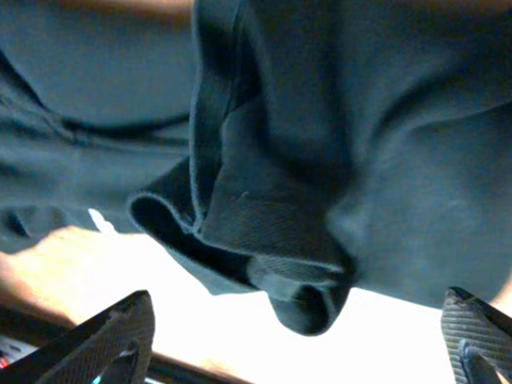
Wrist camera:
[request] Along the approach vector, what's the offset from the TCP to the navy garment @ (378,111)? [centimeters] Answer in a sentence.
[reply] The along-axis distance from the fingertips to the navy garment @ (378,111) works out to 8.0 cm.
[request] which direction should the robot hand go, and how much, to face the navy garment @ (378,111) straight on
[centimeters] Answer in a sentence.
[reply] The planar move that aligns the end effector with the navy garment @ (378,111) is 3.6 cm right and 4.0 cm up.
